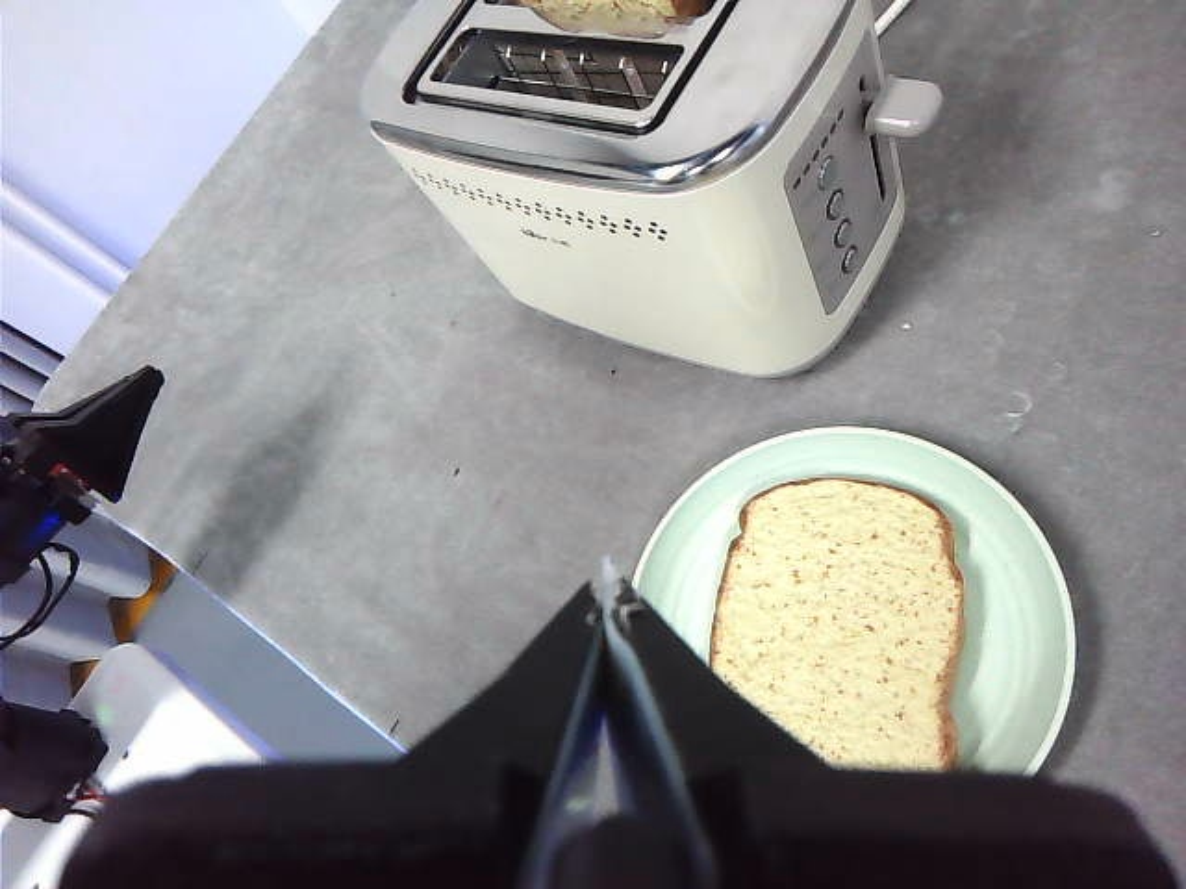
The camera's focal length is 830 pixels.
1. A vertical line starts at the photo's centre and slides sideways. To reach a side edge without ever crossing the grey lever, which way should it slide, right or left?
left
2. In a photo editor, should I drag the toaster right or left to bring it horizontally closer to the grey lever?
right
